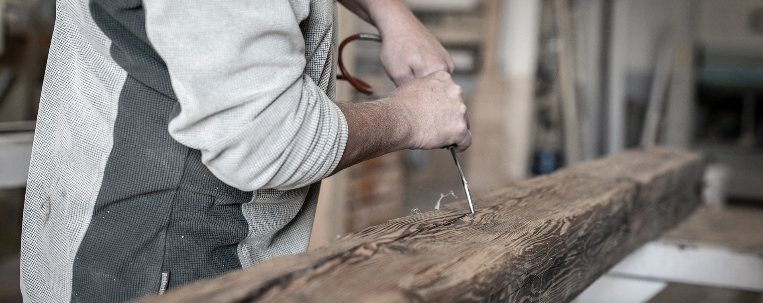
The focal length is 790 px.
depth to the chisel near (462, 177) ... 1.027 meters
